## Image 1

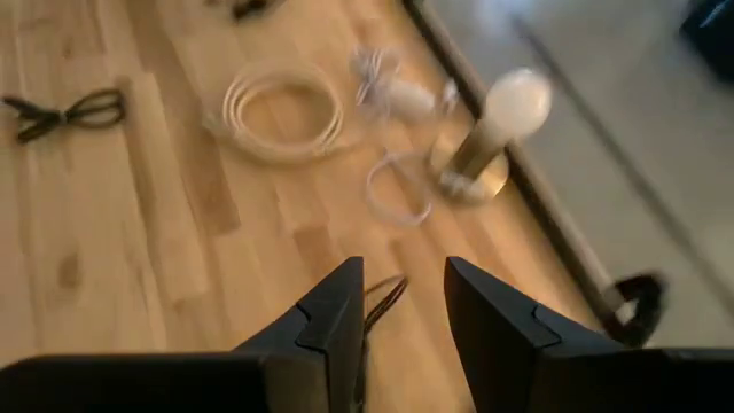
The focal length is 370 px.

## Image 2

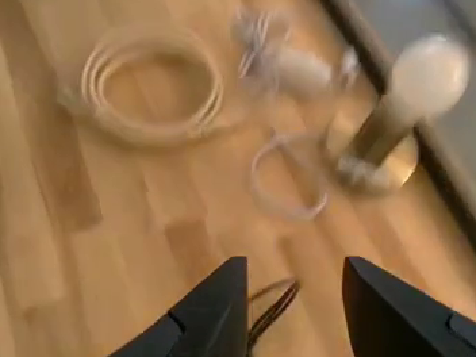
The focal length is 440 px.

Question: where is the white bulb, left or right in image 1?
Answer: right

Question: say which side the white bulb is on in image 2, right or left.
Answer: right

